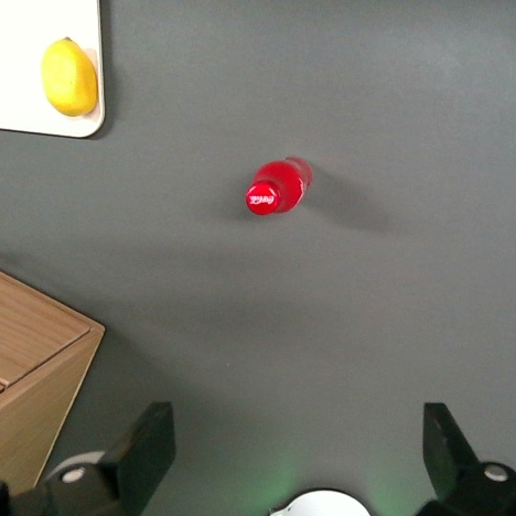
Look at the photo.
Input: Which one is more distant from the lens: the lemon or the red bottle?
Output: The farther one is the lemon.
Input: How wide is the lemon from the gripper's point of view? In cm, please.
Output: Looks like 5.7 cm.
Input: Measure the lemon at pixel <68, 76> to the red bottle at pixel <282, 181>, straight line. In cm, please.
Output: Roughly 29.6 cm in a straight line.
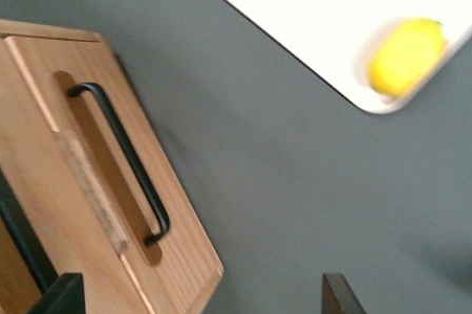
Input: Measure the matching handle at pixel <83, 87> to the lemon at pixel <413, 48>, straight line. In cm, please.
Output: Roughly 31.1 cm in a straight line.
